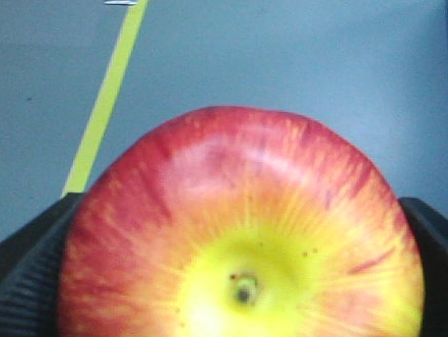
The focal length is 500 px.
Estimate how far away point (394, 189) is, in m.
1.227
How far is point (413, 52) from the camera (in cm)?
141.6
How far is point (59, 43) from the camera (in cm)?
160.1
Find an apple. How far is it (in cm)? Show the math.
Location: (243, 238)
Endpoints: (67, 236), (412, 236)
Size in pixels = 412 - 67 = 345 px
Actual size ≈ 6.9 cm
Depth = focal length × actual size / size in pixels = 500 × 6.9 / 345 = 10.0 cm
